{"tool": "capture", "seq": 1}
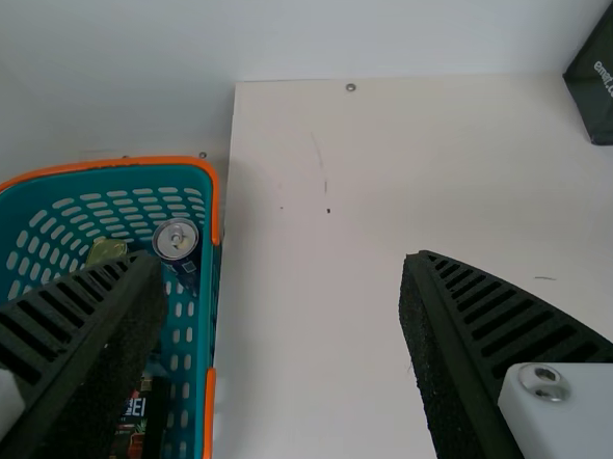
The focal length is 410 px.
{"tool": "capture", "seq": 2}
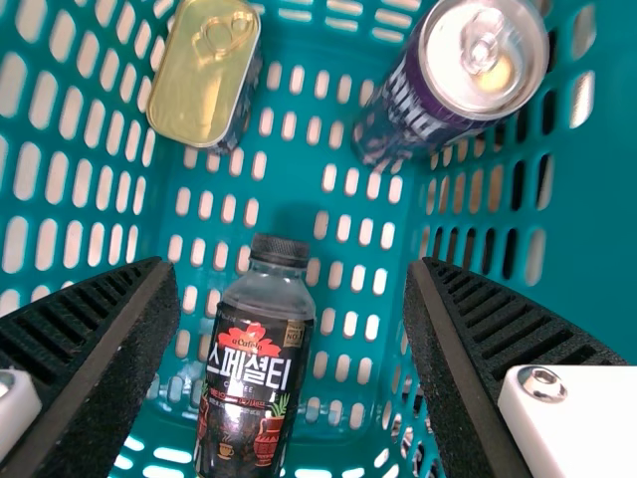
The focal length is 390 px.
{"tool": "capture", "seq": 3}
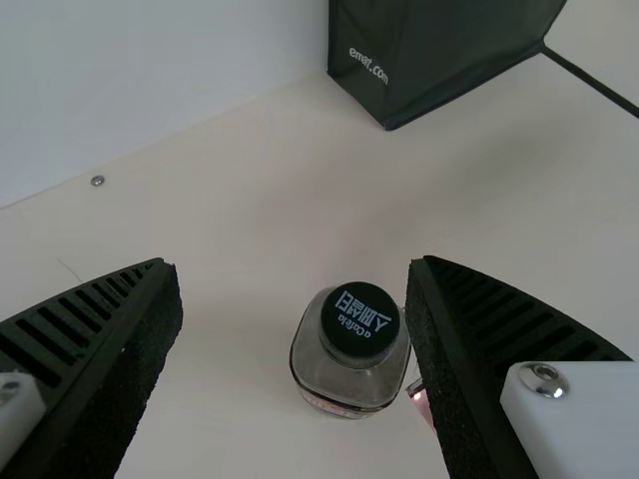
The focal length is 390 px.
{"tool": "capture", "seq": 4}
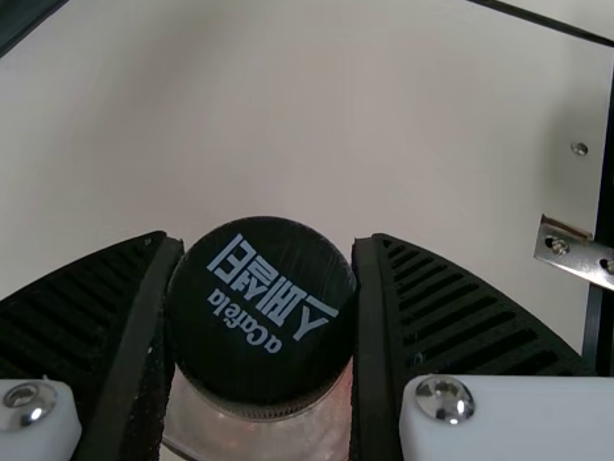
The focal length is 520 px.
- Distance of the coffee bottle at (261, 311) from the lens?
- around 10.2 cm
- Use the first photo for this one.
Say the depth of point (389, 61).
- around 56.8 cm
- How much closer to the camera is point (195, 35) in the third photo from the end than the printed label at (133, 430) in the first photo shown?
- 21.2 cm
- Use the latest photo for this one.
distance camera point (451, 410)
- around 6.8 cm
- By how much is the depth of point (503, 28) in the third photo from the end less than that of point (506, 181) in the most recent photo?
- 22.8 cm
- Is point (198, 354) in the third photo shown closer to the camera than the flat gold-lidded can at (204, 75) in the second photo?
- no
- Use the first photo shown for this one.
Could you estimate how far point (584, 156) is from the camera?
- around 52.0 cm
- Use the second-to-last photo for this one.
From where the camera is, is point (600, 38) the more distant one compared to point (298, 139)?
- yes
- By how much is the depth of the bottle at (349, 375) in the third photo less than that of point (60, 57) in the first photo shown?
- 35.7 cm
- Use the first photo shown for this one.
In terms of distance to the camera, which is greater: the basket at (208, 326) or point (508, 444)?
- the basket at (208, 326)
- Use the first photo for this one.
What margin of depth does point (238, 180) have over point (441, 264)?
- around 41.2 cm
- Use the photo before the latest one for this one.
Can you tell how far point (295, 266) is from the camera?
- around 37.8 cm
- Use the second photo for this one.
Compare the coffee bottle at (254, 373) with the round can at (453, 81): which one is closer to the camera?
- the round can
